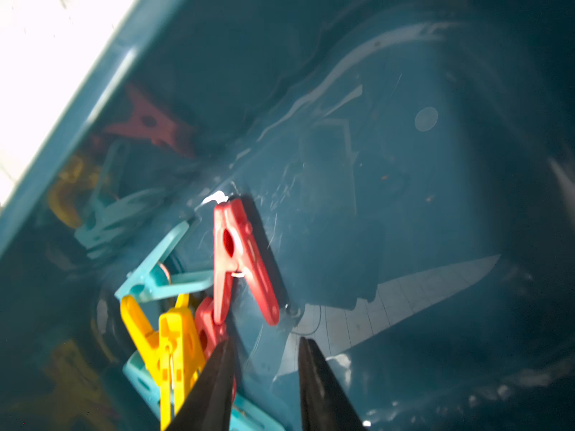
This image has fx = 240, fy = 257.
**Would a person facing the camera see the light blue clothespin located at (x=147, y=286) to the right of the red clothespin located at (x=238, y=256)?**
yes

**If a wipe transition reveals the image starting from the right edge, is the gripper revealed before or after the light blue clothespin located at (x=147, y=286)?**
before

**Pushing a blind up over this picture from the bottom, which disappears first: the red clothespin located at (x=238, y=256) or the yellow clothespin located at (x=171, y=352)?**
the yellow clothespin

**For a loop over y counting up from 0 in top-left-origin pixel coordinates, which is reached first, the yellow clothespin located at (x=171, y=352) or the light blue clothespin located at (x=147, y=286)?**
the light blue clothespin

